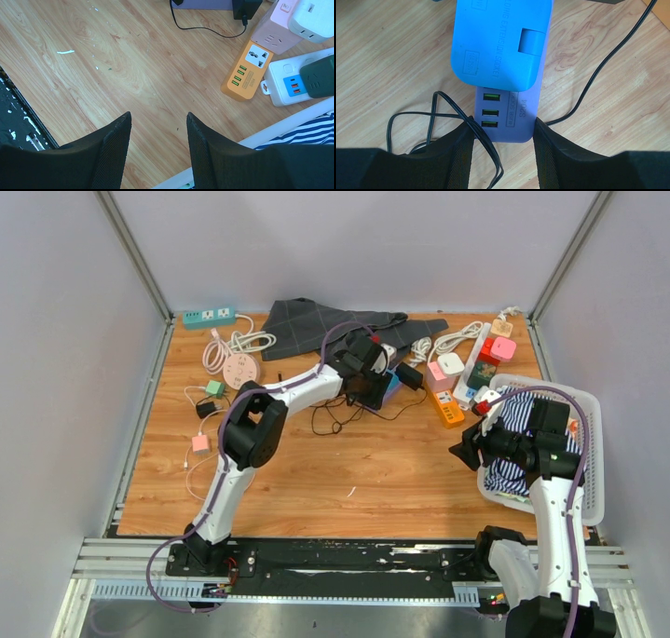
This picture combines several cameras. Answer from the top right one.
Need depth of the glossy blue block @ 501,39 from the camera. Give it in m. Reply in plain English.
The distance from the camera to the glossy blue block @ 501,39 is 0.092m.
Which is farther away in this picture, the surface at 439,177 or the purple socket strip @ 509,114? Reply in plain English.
For the surface at 439,177 versus the purple socket strip @ 509,114, the deeper object is the purple socket strip @ 509,114.
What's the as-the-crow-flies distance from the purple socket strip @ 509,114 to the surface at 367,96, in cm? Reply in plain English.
distance from the purple socket strip @ 509,114 to the surface at 367,96 is roughly 12.2cm
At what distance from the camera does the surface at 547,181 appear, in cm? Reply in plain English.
From where the picture was taken, the surface at 547,181 is about 8.5cm away.
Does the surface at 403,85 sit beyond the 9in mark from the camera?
No.
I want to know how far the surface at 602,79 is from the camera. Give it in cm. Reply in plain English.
The distance between the lens and the surface at 602,79 is 16.9cm.
